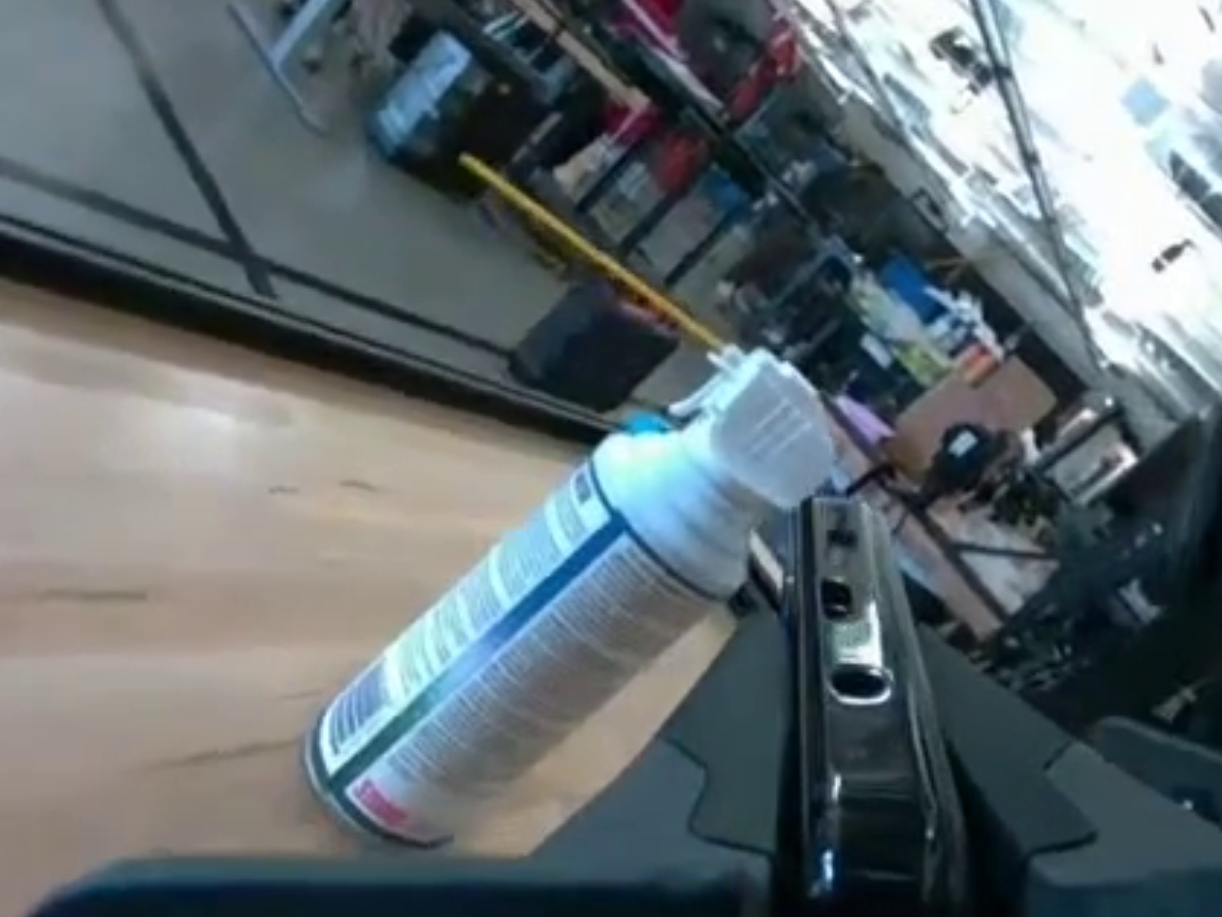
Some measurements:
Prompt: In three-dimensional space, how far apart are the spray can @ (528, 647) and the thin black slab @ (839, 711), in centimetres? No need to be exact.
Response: 23 centimetres

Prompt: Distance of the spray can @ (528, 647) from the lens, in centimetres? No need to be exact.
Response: 30 centimetres

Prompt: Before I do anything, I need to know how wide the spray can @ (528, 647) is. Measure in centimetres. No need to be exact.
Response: 6 centimetres

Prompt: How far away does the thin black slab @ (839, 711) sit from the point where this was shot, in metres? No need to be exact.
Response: 0.08 metres

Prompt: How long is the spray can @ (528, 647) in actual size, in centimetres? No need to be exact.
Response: 22 centimetres

